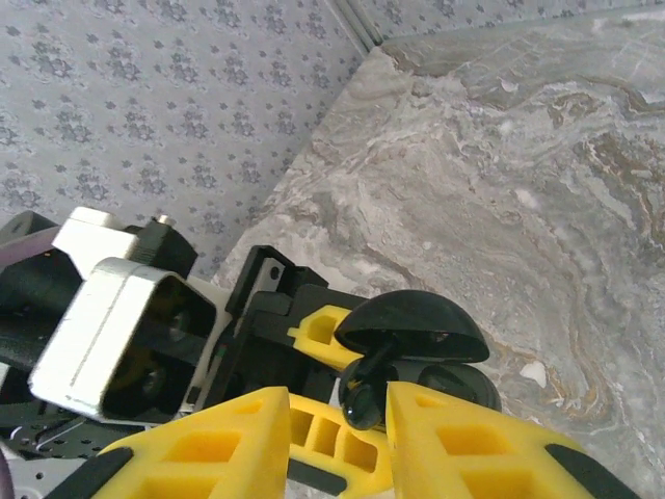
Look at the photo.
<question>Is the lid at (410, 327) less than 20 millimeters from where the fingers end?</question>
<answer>Nope</answer>
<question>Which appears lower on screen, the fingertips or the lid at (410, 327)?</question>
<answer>The fingertips</answer>
